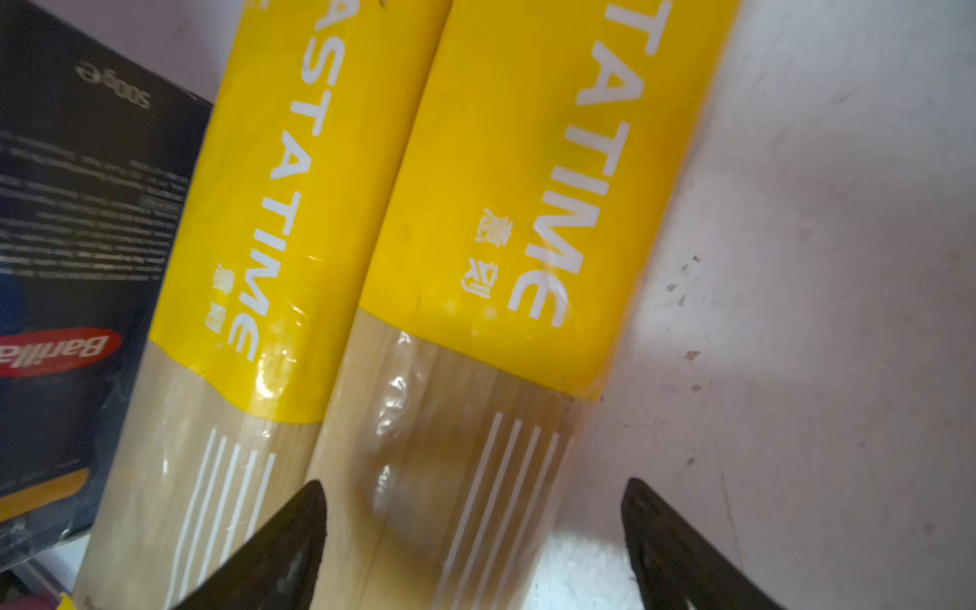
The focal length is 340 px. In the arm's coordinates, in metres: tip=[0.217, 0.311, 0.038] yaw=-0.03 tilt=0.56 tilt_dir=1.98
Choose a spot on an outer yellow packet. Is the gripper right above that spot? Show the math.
Outer yellow packet: at (507, 201)
Going straight down, the gripper lands at: (466, 494)
Error right in the image ≈ 0.013 m
Error up in the image ≈ 0.076 m
Image right, in the arm's axes = (cos(yaw), sin(yaw)) = (cos(-0.03), sin(-0.03)) = (1.000, -0.030)
Image up, in the arm's axes = (-sin(yaw), cos(yaw)) = (0.030, 1.000)
Move = error right × image right + error up × image up = 0.013 × (1.000, -0.030) + 0.076 × (0.030, 1.000) = (0.015, 0.076) m
Goal = tip + move = (0.217, 0.311) + (0.015, 0.076) = (0.232, 0.387) m
Distance to move = √(0.015² + 0.076²) = 0.077 m
Lined up (within 0.02 m)? 0.077 ≥ 0.02, so no
